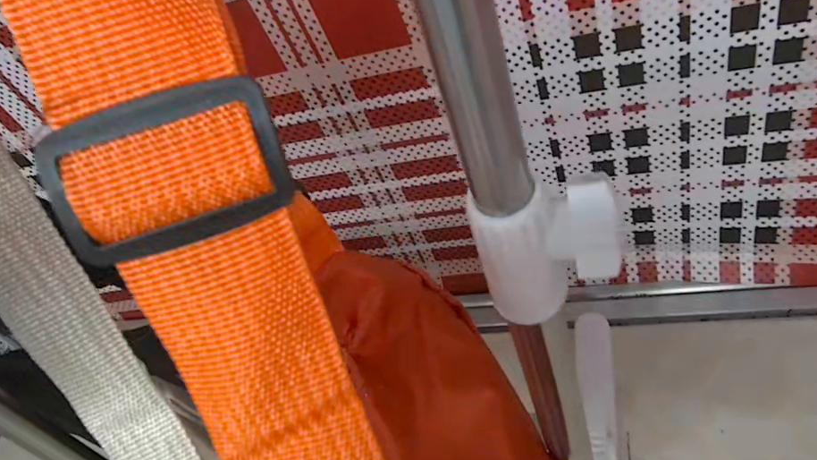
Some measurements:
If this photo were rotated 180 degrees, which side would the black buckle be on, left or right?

right

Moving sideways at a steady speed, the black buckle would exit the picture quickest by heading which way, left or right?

left

